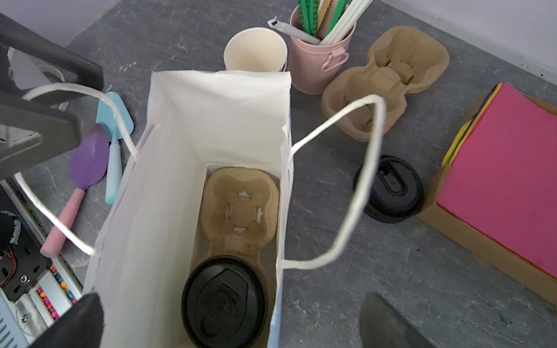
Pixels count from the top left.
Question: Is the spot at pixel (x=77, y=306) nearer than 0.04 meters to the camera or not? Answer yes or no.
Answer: No

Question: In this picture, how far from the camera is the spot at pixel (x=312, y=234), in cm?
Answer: ~46.1 centimeters

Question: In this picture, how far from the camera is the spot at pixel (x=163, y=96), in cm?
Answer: ~24.3 centimeters

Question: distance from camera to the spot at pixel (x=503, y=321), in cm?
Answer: ~43.7 centimeters

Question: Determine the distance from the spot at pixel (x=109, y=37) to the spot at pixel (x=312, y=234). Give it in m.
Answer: ~0.552 meters

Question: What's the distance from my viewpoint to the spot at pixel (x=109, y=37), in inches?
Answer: ~22.7 inches

